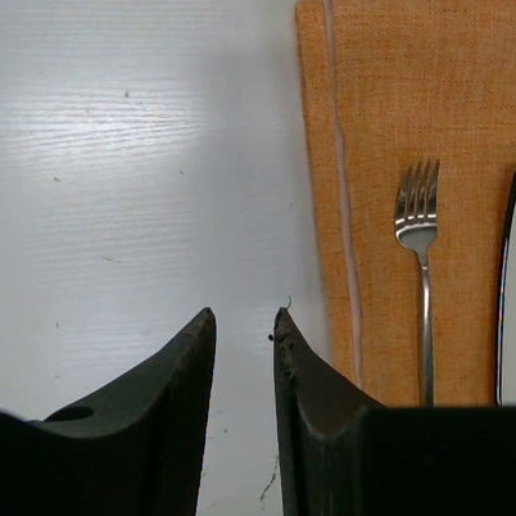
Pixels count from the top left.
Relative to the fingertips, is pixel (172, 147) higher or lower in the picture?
higher
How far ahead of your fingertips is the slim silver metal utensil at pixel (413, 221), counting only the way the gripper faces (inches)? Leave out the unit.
5.2
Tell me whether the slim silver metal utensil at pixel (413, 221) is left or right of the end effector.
right
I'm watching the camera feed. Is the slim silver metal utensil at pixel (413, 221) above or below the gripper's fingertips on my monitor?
above
